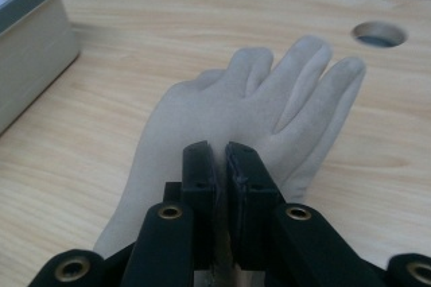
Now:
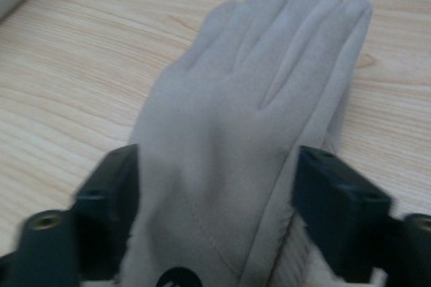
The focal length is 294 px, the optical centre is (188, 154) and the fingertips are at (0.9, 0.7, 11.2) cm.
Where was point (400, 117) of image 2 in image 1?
[351, 193]
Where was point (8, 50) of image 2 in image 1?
[36, 134]
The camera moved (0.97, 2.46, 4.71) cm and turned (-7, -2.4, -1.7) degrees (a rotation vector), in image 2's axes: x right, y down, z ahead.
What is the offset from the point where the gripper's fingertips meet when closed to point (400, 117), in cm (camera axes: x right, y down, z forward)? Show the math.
Same point in image 1: (351, 193)
Lens distortion: small
Corrected for the turn = (351, 193) rotated by (7, 2.4, 1.7) degrees = (365, 162)
Parallax in y = 162 - 117 = 45 px
Pixels from centre = 162 - 154 = 8 px
Depth = (focal length * move down - pixels from centre * move ahead) / parallax = (294 * 2.46 - 8 * 4.71) / 45 = (723.24 - 37.68) / 45 = 685.56 / 45 = 15.2 cm
Right of the camera = (x - centre x) * depth / focal length = (400 - 188) * 15.2 / 294 = 11.0 cm
Down from the camera = (y - centre y) * depth / focal length = (117 - 154) * 15.2 / 294 = -1.9 cm
Offset = (right, down, depth) - fingertips = (11.0, -1.9, 15.2) - (0.9, 0.7, 11.2) = (10.1, -2.6, 4.0) cm
Would the fingertips close on that exact spot? no
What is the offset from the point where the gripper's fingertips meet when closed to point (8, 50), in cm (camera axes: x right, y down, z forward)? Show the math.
Same point in image 1: (36, 134)
Lens distortion: small
Corrected for the turn = (36, 134) rotated by (7, 2.4, 1.7) degrees = (50, 94)
Parallax in y = 94 - 50 = 44 px
Pixels from centre = 94 - 154 = -60 px
Depth = (focal length * move down - pixels from centre * move ahead) / parallax = (294 * 2.46 - (-60) * 4.71) / 44 = (723.24 - (-282.6)) / 44 = 1005.84 / 44 = 22.9 cm
Right of the camera = (x - centre x) * depth / focal length = (8 - 188) * 22.9 / 294 = -14.0 cm
Down from the camera = (y - centre y) * depth / focal length = (50 - 154) * 22.9 / 294 = -8.1 cm
Offset = (right, down, depth) - fingertips = (-14.0, -8.1, 22.9) - (0.9, 0.7, 11.2) = (-14.9, -8.8, 11.7) cm
Would the fingertips close on that exact spot? no
